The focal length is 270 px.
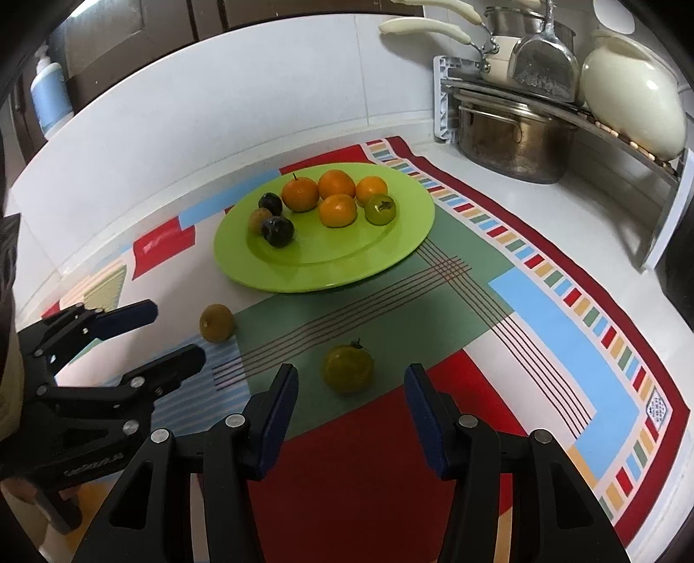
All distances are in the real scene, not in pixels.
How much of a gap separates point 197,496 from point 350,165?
368 mm

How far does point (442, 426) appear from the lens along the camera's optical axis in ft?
0.245

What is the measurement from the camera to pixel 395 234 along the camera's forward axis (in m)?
0.219

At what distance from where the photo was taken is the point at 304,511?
10.7 centimetres

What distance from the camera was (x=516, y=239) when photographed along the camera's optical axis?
220 mm

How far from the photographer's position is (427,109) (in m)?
0.378

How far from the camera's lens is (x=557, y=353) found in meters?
0.143

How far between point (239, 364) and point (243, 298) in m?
0.063

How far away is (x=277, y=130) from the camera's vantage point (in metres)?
0.316

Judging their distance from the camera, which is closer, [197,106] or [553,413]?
[553,413]

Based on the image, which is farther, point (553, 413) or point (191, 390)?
point (191, 390)

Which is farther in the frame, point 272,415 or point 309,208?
point 309,208

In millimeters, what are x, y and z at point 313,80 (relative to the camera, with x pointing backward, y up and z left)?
(-280, 306, 53)

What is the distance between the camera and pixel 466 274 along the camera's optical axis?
0.654 feet

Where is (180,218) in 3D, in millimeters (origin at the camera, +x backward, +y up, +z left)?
(-306, 110, 237)

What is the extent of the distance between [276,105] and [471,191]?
28.3cm

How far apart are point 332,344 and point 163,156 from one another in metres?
0.341

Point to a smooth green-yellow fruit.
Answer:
[348,367]
